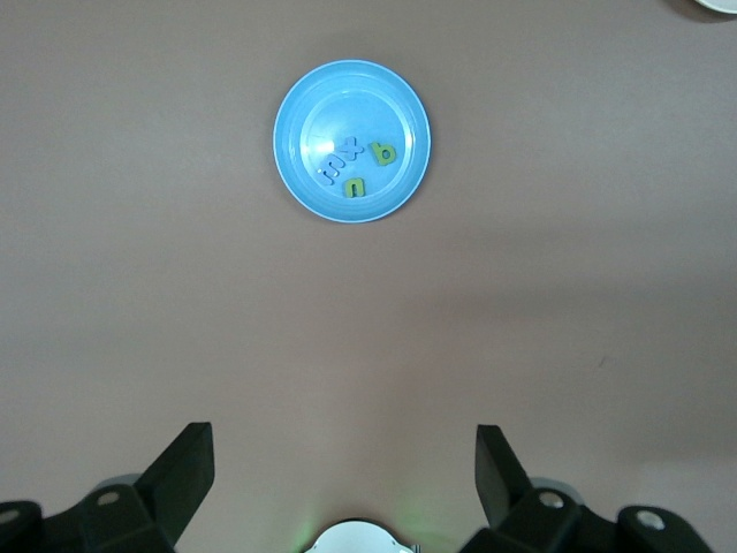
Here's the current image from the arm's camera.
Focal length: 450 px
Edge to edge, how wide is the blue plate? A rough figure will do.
0.20 m
